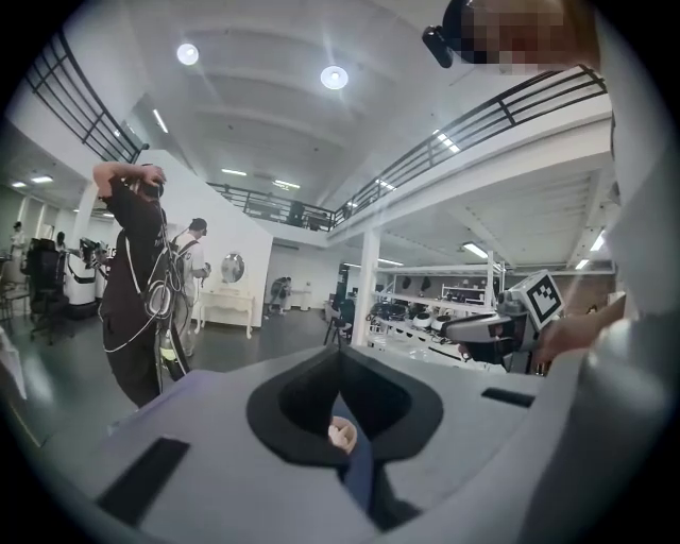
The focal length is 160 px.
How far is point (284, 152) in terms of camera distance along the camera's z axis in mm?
4857

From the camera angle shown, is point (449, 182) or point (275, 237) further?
point (275, 237)

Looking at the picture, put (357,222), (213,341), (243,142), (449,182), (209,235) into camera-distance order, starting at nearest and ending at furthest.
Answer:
(449,182) → (213,341) → (209,235) → (357,222) → (243,142)

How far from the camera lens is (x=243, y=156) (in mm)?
4847

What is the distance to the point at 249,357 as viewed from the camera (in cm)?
198.2

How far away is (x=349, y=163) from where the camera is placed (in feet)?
16.444

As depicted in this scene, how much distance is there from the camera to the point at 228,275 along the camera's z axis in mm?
2721

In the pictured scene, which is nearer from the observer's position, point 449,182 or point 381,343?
point 449,182

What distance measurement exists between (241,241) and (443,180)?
11.367 feet

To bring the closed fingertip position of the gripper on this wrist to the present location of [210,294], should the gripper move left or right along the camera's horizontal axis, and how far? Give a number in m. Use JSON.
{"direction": "left", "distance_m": 2.242}

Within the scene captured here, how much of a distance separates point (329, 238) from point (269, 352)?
3.564m

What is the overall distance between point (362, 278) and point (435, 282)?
4994 mm

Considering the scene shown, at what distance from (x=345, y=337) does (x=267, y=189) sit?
736.6cm

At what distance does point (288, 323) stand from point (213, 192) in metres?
3.412

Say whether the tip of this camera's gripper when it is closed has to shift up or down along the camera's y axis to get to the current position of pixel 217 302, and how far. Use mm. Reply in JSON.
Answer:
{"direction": "down", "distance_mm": 529}

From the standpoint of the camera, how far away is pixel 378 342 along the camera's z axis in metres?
2.583

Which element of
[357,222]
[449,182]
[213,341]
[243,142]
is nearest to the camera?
[449,182]

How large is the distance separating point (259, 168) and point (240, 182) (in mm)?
1458

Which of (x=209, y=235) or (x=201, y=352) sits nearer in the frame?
(x=201, y=352)

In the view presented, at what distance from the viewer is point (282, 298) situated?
4.750m

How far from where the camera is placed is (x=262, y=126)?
3764 mm

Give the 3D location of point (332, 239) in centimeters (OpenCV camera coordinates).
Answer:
(-21.8, -89.0, 475.8)

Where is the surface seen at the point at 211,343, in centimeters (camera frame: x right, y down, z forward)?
(-199.9, 117.4, 200.1)

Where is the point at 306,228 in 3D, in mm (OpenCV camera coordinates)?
(-1006, -1238, 4794)

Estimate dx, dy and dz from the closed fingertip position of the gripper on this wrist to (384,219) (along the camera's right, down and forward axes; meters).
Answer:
(0.766, -0.917, 2.548)

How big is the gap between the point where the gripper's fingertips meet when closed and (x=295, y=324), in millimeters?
4173

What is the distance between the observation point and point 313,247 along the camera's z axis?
5.299m
